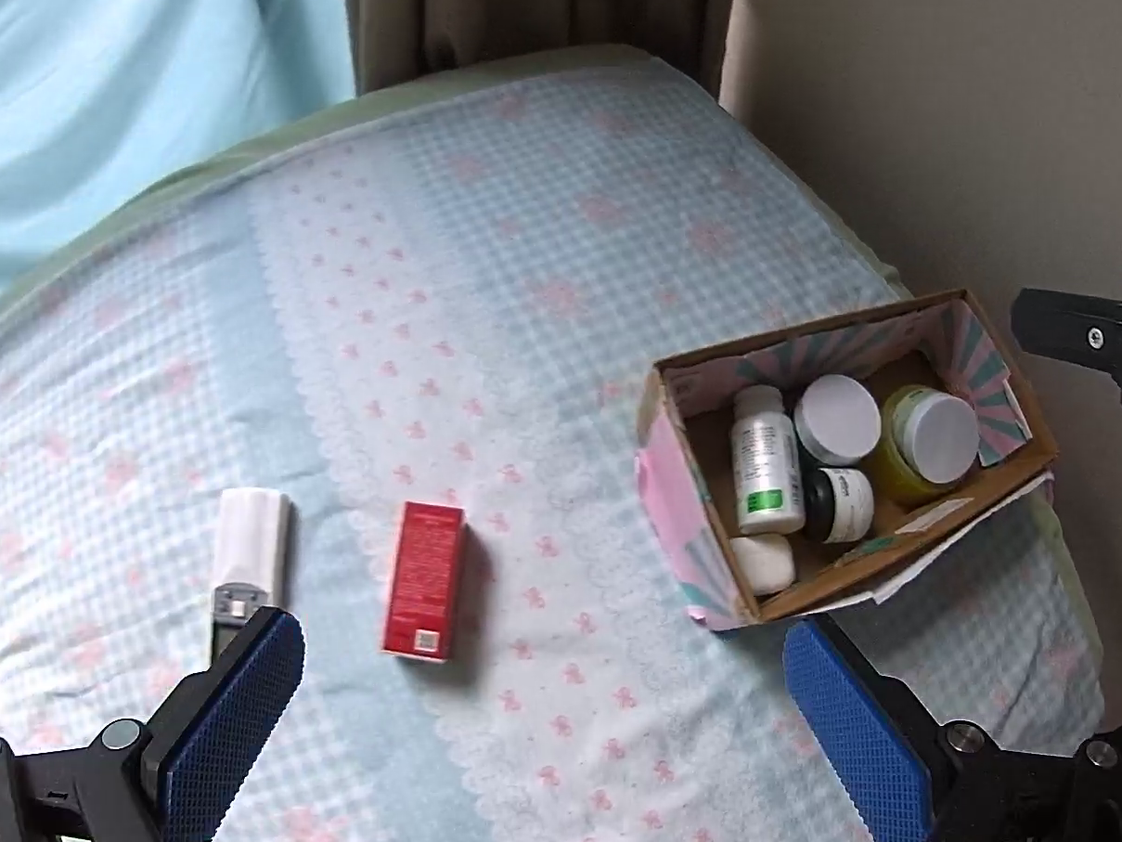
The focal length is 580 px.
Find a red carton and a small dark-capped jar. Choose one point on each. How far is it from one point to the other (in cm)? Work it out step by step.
Red carton: pixel (428, 578), depth: about 36.5 cm
Small dark-capped jar: pixel (839, 502), depth: about 36.6 cm
Gap in the image plane: about 28.7 cm
Depth gap = 36.6 - 36.5 = 0.1 cm
Straight-line distance = sqrt(gap in the image plane^2 + depth gap^2) = sqrt(28.7^2 + 0.1^2) = 28.7 cm
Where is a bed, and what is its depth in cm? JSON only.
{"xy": [454, 303], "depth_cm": 48.4}
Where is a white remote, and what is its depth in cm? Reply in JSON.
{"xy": [251, 555], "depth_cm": 38.2}
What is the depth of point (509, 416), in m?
0.445
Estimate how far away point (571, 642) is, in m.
0.387
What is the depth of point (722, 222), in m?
0.530
